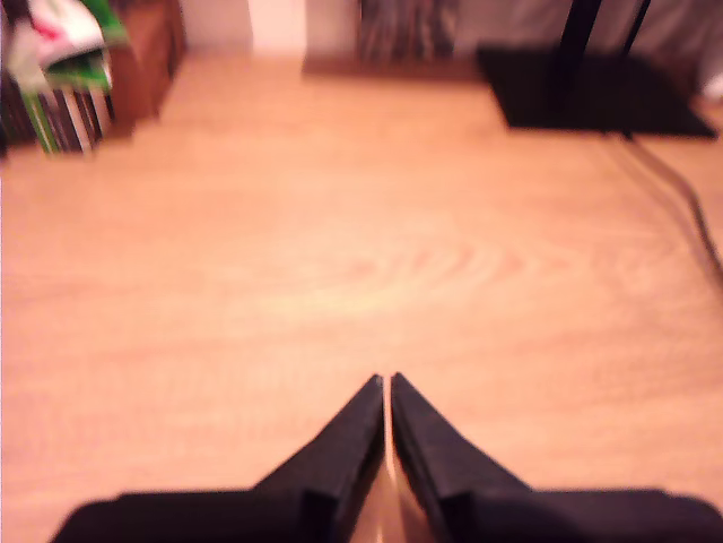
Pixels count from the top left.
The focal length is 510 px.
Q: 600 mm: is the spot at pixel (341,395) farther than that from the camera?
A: No.
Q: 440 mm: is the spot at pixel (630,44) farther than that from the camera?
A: Yes.
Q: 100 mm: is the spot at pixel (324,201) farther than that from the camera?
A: Yes.
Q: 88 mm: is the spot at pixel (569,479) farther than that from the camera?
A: Yes.
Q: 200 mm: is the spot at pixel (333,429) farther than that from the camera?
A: No.
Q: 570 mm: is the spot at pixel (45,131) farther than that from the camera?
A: No.
